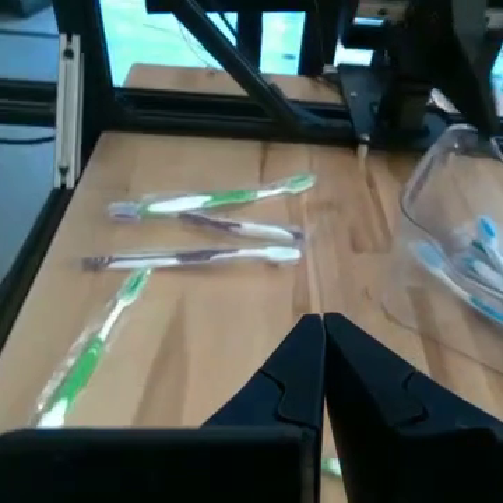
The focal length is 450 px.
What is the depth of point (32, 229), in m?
0.401
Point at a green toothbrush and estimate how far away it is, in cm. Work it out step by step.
Pixel: (129, 210)
Opposite edges: (111, 214), (315, 182)
Span in the image = √((315 - 111)² + (214 - 182)²) = 206 px
Physical span ≈ 20.9 cm
Distance = focal length · physical span / span in the image = 450 · 20.9 / 206 = 45.7 cm
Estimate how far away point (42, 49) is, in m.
2.435
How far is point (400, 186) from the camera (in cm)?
50.3
